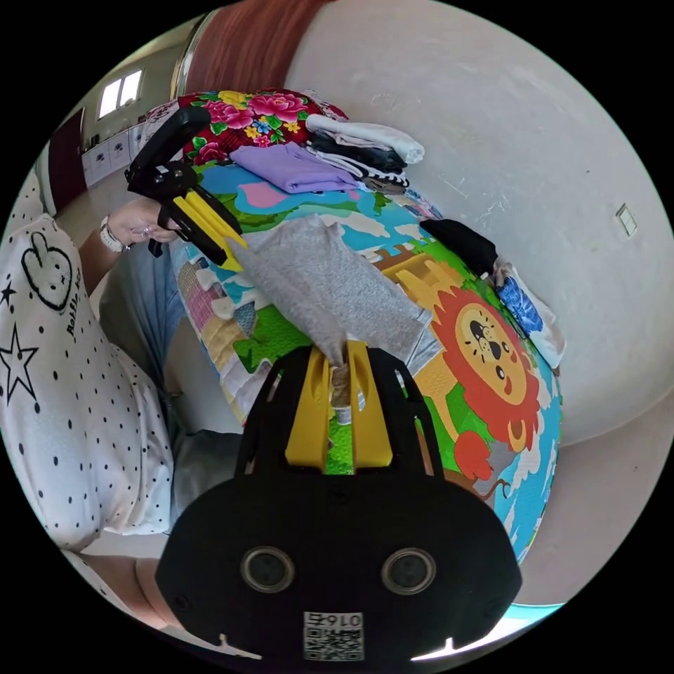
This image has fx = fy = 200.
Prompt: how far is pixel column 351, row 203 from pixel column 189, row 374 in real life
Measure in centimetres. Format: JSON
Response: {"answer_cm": 105.4}

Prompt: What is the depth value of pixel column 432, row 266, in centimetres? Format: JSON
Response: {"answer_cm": 51.9}

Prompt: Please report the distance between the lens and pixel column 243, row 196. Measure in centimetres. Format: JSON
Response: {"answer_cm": 44.0}

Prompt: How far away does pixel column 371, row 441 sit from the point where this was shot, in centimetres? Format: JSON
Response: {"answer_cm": 6.4}

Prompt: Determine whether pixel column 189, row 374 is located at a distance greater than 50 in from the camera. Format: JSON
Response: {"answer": false}

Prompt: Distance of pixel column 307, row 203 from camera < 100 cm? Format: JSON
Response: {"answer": true}

